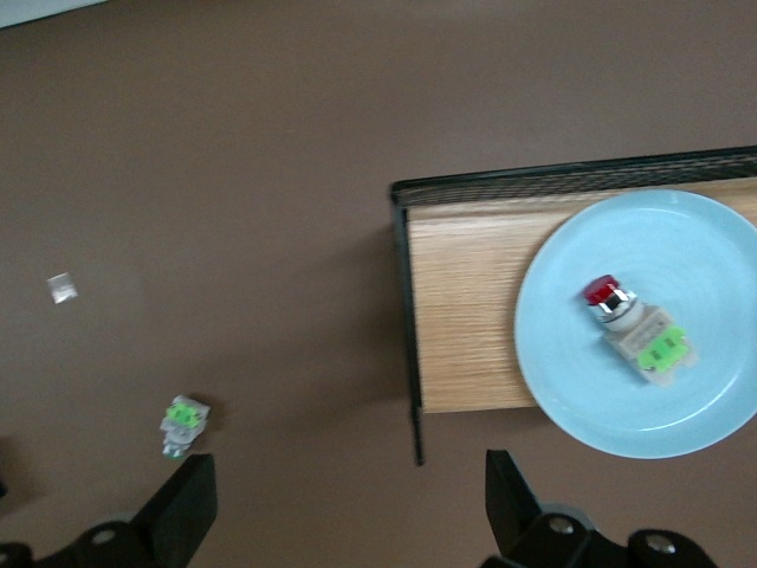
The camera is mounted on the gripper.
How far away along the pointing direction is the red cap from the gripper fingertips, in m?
0.161 meters
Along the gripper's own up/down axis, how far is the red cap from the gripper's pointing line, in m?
0.050 meters up
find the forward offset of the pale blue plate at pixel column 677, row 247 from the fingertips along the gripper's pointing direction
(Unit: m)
0.163 meters
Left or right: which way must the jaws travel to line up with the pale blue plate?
right
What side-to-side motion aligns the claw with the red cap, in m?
0.165 meters to the right
